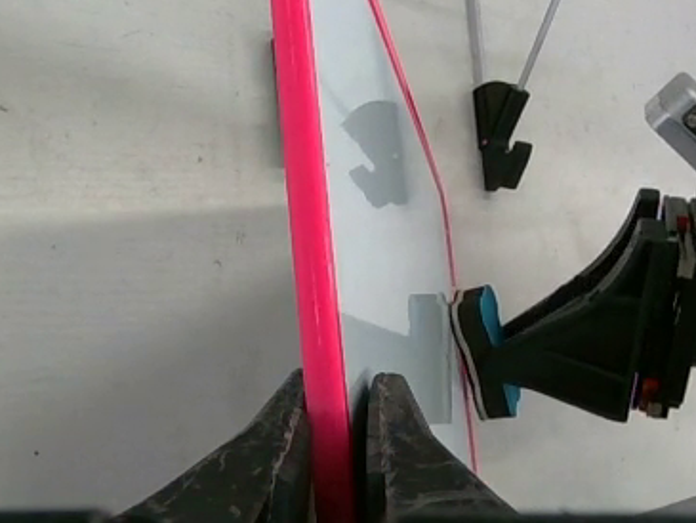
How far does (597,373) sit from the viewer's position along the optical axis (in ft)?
1.22

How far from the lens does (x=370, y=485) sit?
0.290 feet

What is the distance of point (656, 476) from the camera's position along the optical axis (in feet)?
1.74

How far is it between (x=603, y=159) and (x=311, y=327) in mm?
496

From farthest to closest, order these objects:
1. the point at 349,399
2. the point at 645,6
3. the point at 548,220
the point at 645,6
the point at 548,220
the point at 349,399

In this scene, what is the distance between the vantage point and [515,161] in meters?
0.48

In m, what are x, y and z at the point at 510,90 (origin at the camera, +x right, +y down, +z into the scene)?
(0.105, -0.110, 0.486)

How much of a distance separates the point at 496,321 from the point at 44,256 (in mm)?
236

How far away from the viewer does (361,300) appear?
145 millimetres

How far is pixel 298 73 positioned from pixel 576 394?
30.0 cm

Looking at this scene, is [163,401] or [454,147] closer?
[163,401]

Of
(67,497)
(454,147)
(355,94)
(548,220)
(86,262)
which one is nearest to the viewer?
(355,94)

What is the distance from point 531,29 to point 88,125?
1.094ft

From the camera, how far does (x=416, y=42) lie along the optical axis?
494 millimetres

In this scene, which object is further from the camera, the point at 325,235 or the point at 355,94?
the point at 355,94

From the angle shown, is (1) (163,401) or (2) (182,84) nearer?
(1) (163,401)

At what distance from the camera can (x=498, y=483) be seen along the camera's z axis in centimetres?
45.7

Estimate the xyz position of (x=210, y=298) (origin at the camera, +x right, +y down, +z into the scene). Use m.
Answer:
(-0.070, 0.020, 0.387)

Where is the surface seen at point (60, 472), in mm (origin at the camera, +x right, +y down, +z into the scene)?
(-129, 95, 335)

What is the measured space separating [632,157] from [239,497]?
0.56 meters

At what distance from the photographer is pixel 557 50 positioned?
0.56m

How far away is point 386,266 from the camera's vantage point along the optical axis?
0.591 ft
